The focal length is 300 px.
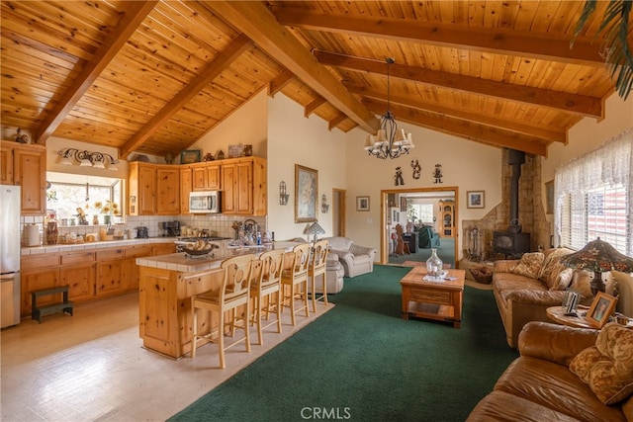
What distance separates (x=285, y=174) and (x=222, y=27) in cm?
273

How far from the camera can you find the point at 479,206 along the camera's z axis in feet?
23.3

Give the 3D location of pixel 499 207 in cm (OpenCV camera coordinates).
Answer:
(422, -9, 691)

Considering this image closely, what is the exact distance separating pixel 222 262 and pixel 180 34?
3.09 m

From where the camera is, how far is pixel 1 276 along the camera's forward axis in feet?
12.1

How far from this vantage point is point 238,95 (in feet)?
18.2

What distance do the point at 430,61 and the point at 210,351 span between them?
4.38 meters

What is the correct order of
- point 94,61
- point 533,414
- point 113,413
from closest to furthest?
point 533,414 < point 113,413 < point 94,61

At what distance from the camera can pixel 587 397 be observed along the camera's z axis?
5.40ft

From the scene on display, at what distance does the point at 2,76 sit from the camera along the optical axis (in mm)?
3615

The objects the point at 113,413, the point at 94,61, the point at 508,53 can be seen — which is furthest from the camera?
the point at 94,61

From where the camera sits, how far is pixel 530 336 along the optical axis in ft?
7.12

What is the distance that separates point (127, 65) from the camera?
409cm

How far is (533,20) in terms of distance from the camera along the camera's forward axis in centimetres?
248

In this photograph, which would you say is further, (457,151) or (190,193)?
(457,151)

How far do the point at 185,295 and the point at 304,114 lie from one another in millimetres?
4868

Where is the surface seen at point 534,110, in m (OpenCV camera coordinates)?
(3.05, -1.41, 4.20)

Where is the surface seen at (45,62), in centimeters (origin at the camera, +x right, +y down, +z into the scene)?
(-325, -178, 360)

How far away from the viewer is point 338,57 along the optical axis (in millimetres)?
4703

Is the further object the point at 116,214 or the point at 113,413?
the point at 116,214

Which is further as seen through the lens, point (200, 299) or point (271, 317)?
point (271, 317)

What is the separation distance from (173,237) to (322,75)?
13.9ft

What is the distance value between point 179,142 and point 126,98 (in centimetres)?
160
